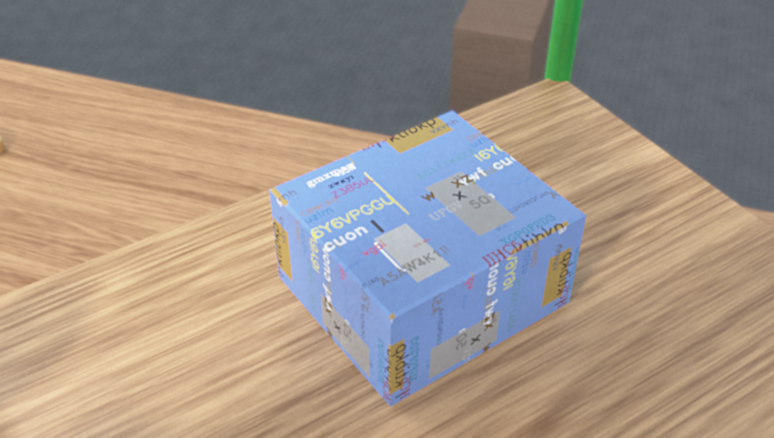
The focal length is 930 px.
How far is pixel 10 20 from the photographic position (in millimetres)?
2611

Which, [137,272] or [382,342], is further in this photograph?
[137,272]

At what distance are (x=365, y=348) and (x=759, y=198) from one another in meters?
1.995

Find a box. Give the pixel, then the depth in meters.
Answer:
[424,251], 0.238 meters

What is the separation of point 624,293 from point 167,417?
0.448ft

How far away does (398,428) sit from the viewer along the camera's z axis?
24.2cm

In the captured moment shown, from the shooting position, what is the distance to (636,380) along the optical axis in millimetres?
253

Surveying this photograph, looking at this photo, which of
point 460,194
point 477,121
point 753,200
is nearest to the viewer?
point 460,194

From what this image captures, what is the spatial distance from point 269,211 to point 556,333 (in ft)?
0.333

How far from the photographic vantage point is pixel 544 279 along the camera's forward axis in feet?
0.841

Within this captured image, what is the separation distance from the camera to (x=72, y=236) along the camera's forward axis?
2.003 feet

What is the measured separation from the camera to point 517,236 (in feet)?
0.795

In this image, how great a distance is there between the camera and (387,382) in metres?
0.241

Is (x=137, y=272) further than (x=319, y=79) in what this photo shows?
No

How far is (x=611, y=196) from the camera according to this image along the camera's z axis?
1.015 feet

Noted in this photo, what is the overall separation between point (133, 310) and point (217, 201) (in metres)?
0.370

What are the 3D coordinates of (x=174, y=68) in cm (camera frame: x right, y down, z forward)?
(-55.7, -39.4, 243.2)

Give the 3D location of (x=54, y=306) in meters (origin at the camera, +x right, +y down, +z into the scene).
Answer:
(-0.098, 0.026, 0.273)
